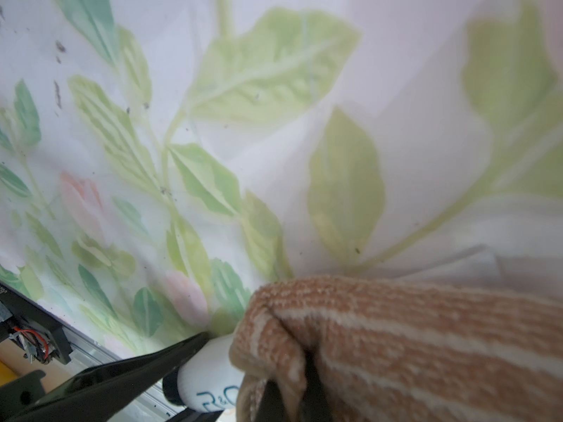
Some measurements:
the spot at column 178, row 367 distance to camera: 135 mm
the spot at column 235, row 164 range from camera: 93 mm
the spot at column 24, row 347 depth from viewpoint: 306 mm
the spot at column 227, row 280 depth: 124 mm
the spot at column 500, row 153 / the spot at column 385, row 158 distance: 27 mm
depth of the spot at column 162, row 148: 106 mm
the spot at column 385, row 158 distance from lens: 70 mm
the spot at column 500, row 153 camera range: 58 mm
